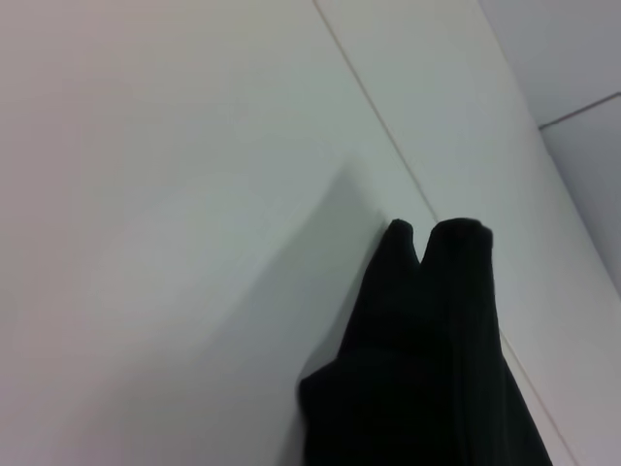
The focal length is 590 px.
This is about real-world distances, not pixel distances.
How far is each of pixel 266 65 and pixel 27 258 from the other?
6.26 inches

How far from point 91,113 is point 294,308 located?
0.316ft

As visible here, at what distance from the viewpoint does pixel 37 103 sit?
154mm

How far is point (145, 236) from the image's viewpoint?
0.550 feet

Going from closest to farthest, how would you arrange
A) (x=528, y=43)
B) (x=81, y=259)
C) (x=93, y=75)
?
1. (x=81, y=259)
2. (x=93, y=75)
3. (x=528, y=43)

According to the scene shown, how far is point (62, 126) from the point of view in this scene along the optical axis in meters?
0.16

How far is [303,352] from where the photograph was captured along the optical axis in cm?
21.1

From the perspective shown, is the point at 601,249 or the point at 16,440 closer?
the point at 16,440

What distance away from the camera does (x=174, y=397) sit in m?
0.16

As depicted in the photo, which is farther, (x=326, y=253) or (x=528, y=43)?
(x=528, y=43)

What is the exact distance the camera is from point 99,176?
0.16 metres

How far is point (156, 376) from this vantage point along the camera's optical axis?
0.15m

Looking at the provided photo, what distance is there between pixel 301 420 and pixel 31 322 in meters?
0.10

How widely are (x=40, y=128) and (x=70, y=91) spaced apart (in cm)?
1.8

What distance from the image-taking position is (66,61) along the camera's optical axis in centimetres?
16.7

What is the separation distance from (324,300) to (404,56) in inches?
11.04

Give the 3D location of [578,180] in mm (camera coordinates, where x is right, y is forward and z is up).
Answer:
(416, 904, 87)

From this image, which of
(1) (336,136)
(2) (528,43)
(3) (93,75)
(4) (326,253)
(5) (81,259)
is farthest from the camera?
(2) (528,43)

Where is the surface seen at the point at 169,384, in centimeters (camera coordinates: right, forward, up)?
(-3.5, 15.6, -3.9)

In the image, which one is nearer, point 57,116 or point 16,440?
point 16,440

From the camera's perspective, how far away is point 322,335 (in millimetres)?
224

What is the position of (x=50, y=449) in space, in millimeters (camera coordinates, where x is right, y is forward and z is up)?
(-53, 125, -45)
